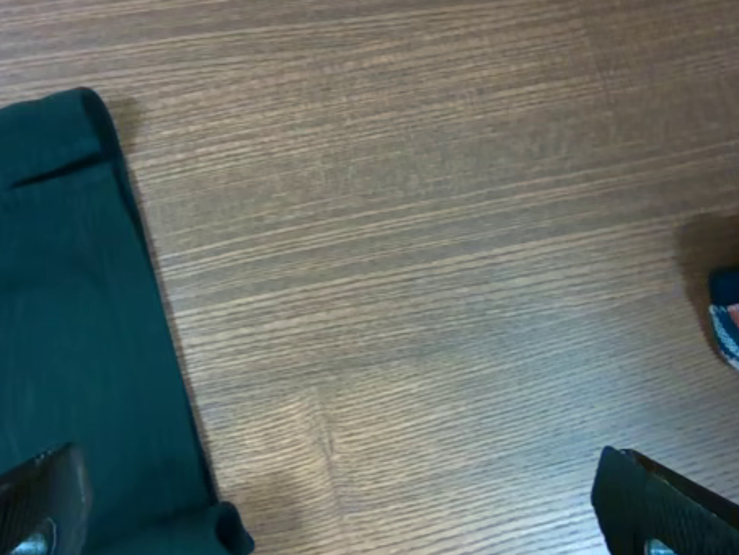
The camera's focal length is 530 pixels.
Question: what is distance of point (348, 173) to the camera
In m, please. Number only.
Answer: 0.241

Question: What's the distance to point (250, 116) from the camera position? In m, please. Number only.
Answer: 0.240

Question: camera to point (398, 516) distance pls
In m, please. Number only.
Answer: 0.226

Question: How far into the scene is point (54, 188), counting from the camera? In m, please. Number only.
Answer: 0.225

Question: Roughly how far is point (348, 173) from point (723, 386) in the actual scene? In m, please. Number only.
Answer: 0.197

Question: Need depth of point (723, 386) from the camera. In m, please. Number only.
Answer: 0.245

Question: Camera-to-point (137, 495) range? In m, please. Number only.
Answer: 0.216

